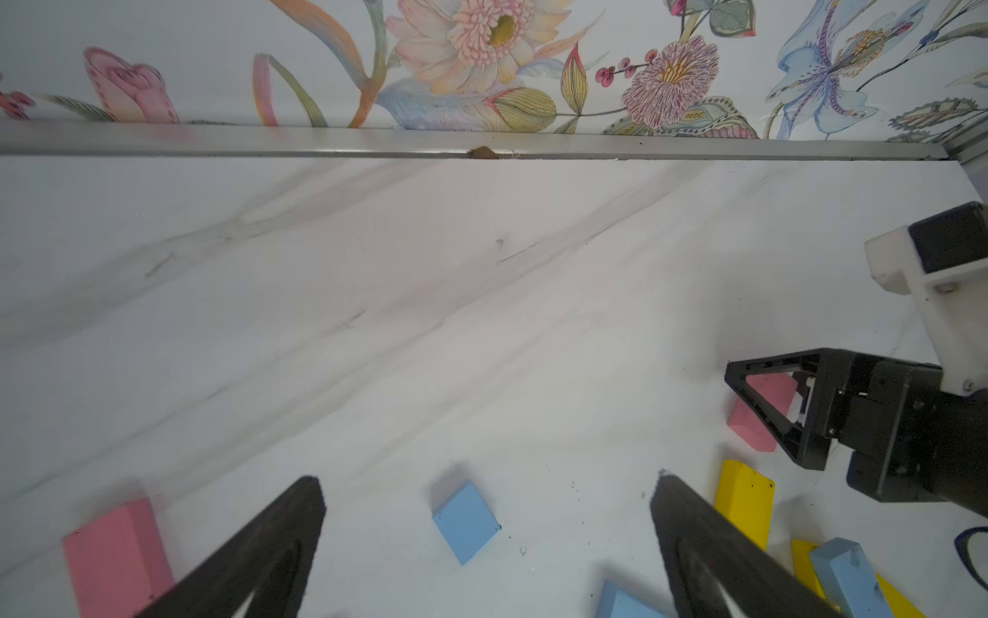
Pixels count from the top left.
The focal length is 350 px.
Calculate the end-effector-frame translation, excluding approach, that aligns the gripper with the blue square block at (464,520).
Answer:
left by 1.5 centimeters, down by 11.2 centimeters
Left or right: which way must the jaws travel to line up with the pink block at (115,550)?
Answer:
left
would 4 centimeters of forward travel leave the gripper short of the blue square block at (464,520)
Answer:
yes
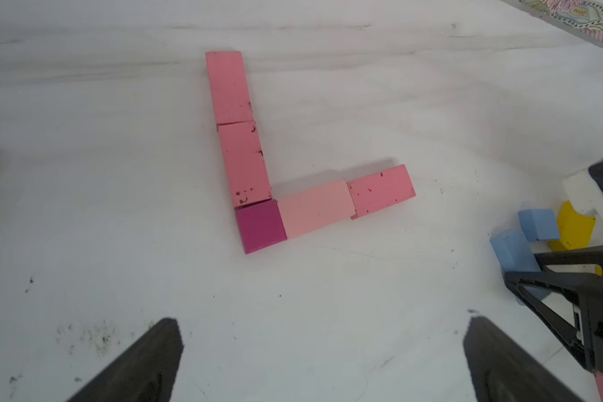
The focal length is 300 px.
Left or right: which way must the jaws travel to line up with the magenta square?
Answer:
left
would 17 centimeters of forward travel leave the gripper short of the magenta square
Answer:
no
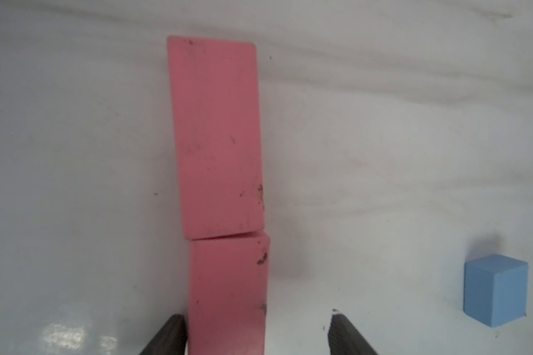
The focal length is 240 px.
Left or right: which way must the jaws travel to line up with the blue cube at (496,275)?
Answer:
right
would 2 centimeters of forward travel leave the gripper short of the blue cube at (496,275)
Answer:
yes
